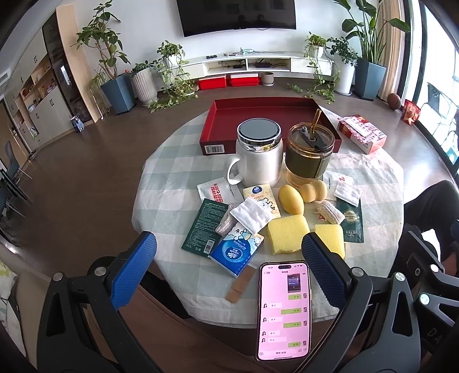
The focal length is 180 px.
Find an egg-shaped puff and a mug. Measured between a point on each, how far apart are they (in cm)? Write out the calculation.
Egg-shaped puff: at (290, 199), depth ≈ 28.9 cm
Mug: at (260, 169), depth ≈ 30.0 cm
Difference across the image ≈ 7.3 cm
Depth difference = 30.0 − 28.9 = 1.1 cm
Straight-line distance = √(difference across the image² + depth difference²) = √(7.3² + 1.1²) = 7.4 cm
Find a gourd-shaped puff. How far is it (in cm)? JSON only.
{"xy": [314, 192], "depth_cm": 29.5}
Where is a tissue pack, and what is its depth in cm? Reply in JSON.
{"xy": [237, 252], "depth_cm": 24.9}
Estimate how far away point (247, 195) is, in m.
0.316
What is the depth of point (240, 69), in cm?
170.6
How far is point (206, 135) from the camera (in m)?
0.467
